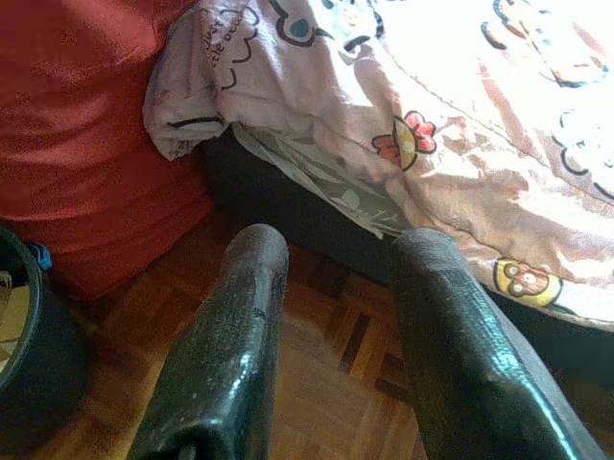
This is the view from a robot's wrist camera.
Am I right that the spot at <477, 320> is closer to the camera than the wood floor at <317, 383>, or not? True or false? true
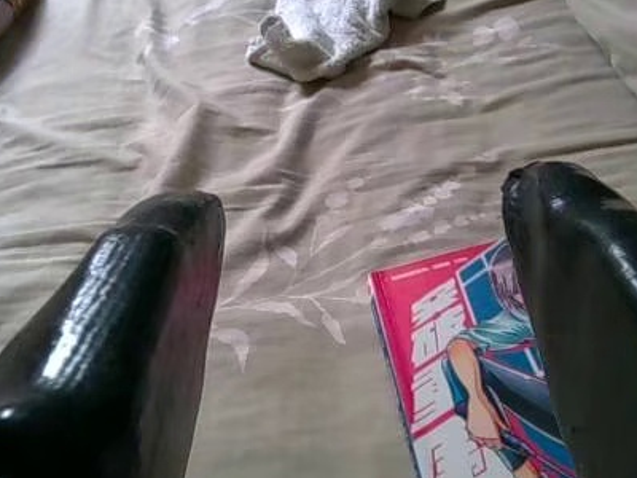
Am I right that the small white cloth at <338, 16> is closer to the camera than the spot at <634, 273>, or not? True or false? false
